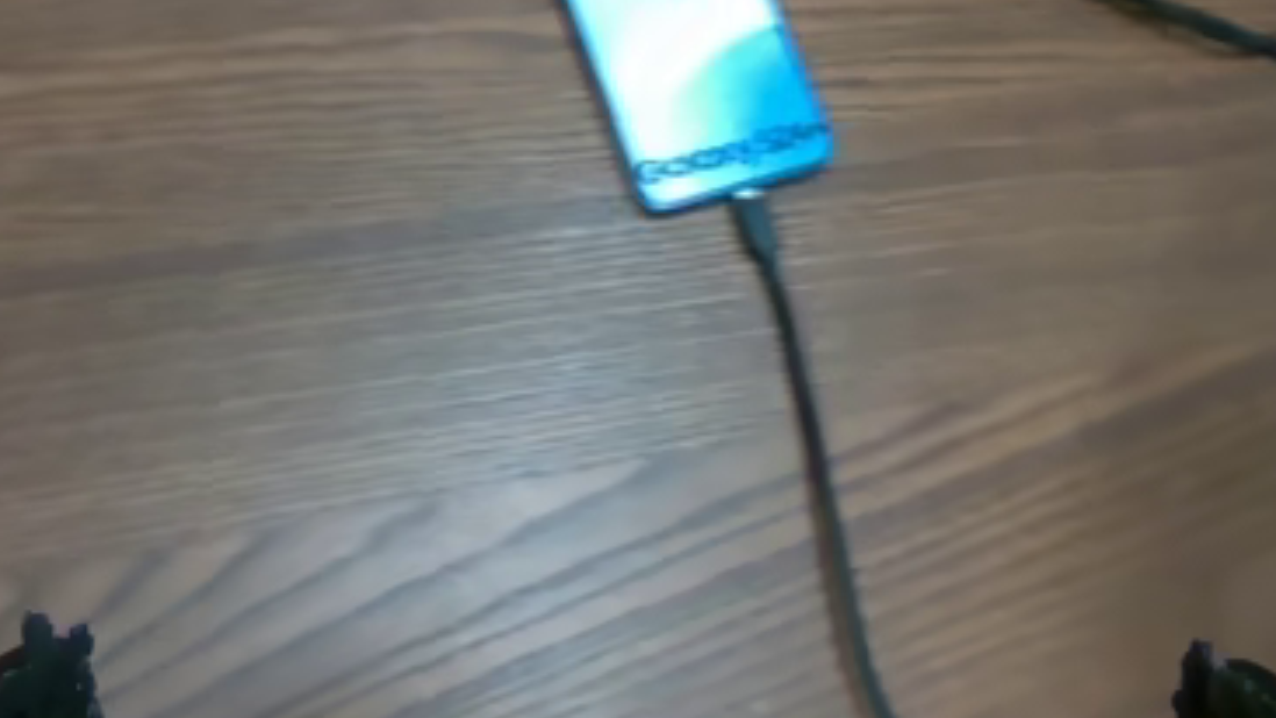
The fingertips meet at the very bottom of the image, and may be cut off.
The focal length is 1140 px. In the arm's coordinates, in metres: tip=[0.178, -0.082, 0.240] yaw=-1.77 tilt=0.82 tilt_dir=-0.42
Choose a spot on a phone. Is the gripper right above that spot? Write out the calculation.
Phone: at (719, 116)
Spot straight below the gripper: (448, 700)
Error right in the image ~ 0.080 m
Error up in the image ~ 0.194 m
Image right, in the arm's axes = (cos(yaw), sin(yaw)) = (cos(-1.77), sin(-1.77)) = (-0.198, -0.980)
Image up, in the arm's axes = (-sin(yaw), cos(yaw)) = (0.980, -0.198)
Move = error right * image right + error up * image up = 0.080 * (-0.198, -0.980) + 0.194 * (0.980, -0.198) = (0.174, -0.117) m
New position = tip + move = (0.178, -0.082) + (0.174, -0.117) = (0.352, -0.199) m
Length of the move = sqrt(0.174**2 + (-0.117)**2) = 0.210 m
Lined up (within 0.02 m)? 0.210 >= 0.02, so no
